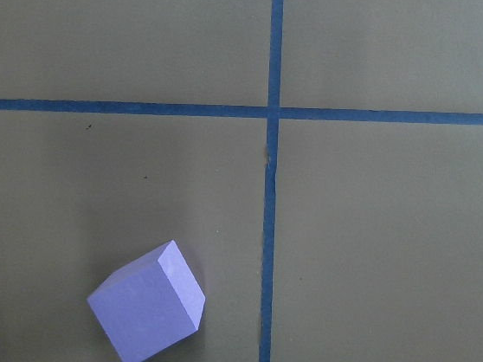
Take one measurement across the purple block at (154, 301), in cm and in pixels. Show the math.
Actual span ≈ 7.8 cm
Endpoints: (104, 330), (195, 279)
Span in the image = √((195 − 104)² + (330 − 279)²) = 104 px
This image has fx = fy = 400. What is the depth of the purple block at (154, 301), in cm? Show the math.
Distance = focal length × actual span / span in the image = 400 × 7.8 / 104 = 30.0 cm
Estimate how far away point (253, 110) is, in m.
0.347
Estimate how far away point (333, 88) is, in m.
0.349
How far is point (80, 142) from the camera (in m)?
0.343
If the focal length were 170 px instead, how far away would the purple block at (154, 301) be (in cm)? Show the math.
Distance = focal length × actual span / span in the image = 170 × 7.8 / 104 = 12.8 cm
